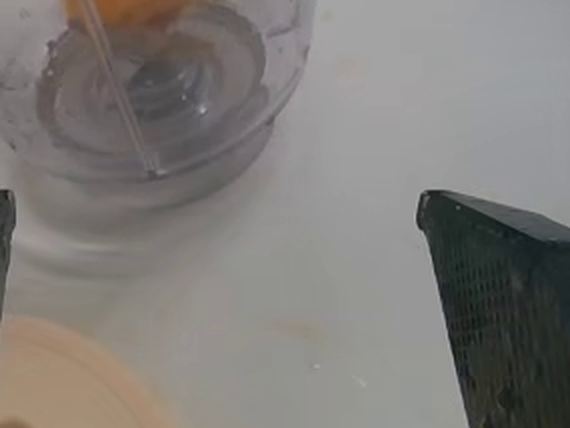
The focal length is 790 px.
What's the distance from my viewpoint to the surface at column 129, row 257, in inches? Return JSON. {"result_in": 9.1}
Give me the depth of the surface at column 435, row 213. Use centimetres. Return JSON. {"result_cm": 10.3}
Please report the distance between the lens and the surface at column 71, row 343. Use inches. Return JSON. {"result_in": 7.5}
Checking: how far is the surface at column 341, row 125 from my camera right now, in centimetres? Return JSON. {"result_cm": 25.3}
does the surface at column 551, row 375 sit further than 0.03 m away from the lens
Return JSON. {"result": true}
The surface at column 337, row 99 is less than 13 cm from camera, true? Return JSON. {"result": false}
